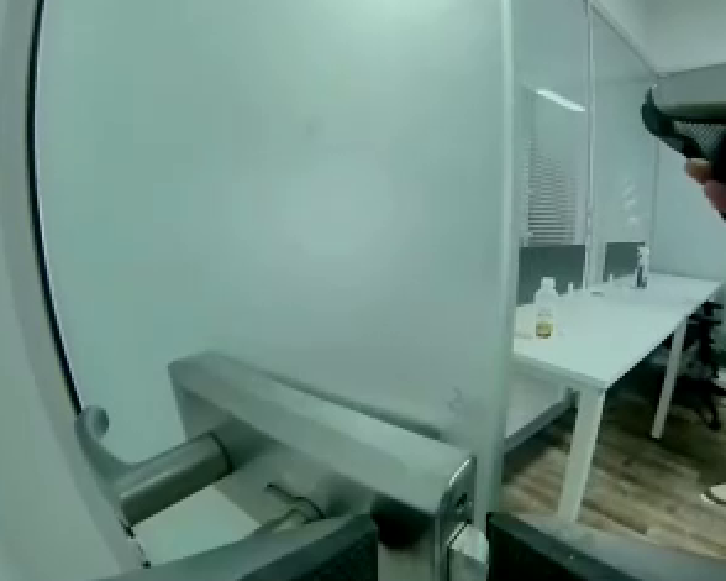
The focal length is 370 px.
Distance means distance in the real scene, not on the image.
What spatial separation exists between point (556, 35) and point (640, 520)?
2.09 metres

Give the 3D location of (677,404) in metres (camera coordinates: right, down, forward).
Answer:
(1.922, 0.667, 1.721)

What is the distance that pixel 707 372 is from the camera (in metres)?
1.58

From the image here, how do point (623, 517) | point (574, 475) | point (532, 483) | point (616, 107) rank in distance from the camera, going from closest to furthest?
point (574, 475)
point (623, 517)
point (532, 483)
point (616, 107)

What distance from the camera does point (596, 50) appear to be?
1.58 m

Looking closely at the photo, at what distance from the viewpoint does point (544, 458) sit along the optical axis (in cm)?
148.6

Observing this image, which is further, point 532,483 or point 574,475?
point 532,483

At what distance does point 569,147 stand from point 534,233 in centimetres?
49.1

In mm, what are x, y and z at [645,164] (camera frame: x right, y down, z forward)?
(1890, -935, 2083)

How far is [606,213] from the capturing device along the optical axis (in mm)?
1803

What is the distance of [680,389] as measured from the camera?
173.8 cm

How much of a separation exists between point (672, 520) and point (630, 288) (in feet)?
4.03

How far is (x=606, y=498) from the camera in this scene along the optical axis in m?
1.17

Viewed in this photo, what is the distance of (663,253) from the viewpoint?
2217 millimetres

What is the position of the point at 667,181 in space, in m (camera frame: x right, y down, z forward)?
(2.172, -0.874, 2.155)

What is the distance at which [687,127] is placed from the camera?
192 mm

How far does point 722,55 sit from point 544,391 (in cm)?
260.3

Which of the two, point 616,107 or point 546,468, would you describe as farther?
point 616,107

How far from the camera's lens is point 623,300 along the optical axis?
1.45m

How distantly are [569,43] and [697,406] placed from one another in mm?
2178

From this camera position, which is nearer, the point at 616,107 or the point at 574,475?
the point at 574,475

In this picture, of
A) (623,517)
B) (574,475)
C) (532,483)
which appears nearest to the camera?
(574,475)

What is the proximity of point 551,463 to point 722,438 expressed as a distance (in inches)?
41.54
